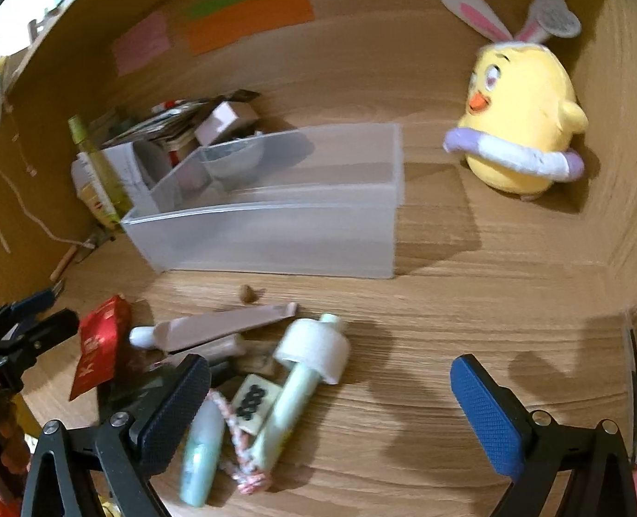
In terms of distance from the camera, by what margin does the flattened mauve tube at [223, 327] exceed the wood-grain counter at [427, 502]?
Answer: Approximately 99 millimeters
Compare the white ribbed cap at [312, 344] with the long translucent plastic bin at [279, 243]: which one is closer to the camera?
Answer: The white ribbed cap
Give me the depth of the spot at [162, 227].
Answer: Approximately 230 millimeters
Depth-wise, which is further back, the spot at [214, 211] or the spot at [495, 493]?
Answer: The spot at [214, 211]
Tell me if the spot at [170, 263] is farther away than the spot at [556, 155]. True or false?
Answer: True
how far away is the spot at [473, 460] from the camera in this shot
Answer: Approximately 109 millimeters
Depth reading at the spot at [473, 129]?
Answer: Approximately 227 millimeters
